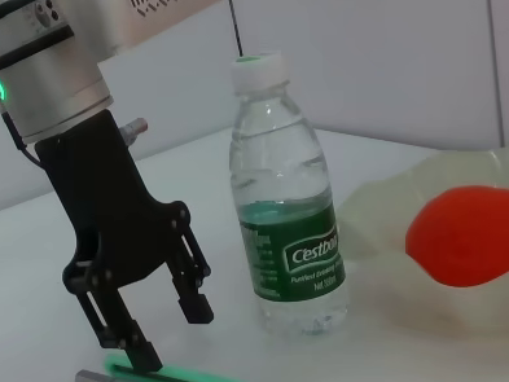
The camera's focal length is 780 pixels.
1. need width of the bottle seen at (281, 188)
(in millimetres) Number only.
57
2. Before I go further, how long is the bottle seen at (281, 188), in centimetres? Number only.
17.5
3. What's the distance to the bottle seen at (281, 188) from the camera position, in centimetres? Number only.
46.6
